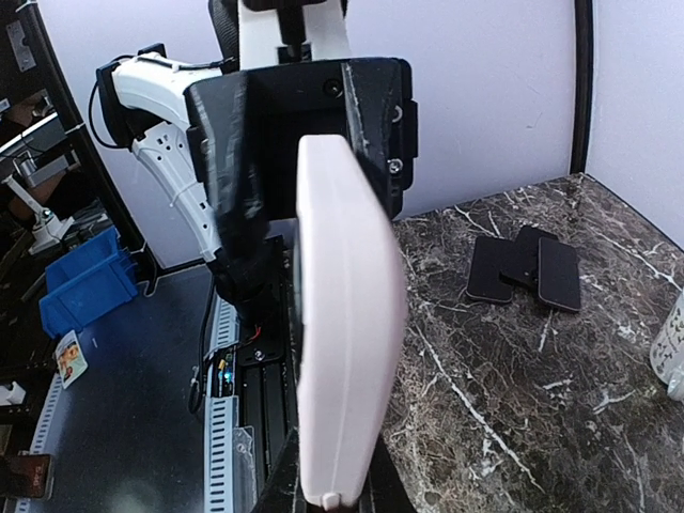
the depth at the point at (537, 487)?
Estimated at 28.7 centimeters.
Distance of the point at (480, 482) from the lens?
I'd estimate 31.2 centimeters.
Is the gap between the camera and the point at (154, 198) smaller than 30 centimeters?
No
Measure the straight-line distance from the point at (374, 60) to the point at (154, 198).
They're about 64.4 centimeters apart.
